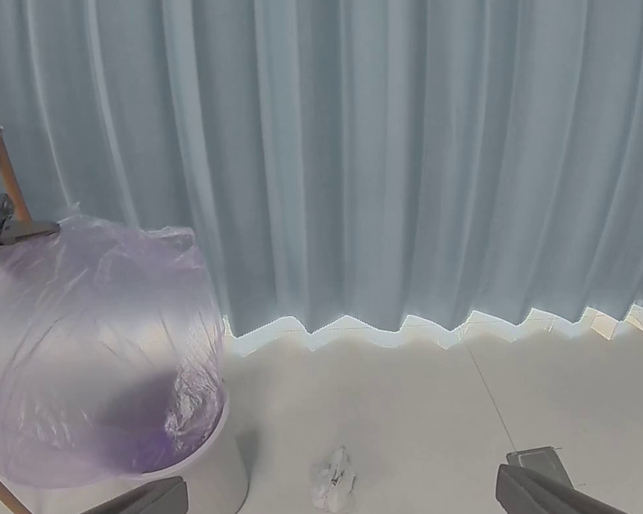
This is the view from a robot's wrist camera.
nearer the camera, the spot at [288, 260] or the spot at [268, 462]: spot at [268, 462]
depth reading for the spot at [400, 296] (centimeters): 85.6
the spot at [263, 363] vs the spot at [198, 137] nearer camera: spot at [198, 137]
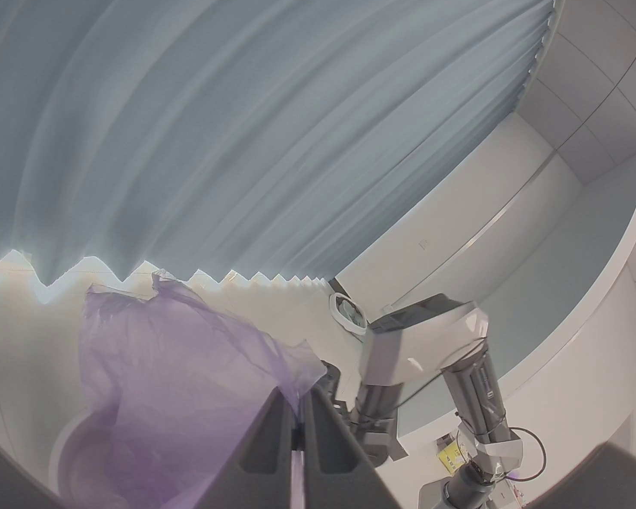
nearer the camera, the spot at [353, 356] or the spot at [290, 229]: spot at [290, 229]
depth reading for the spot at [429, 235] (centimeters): 191.5
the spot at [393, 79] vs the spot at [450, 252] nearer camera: spot at [393, 79]
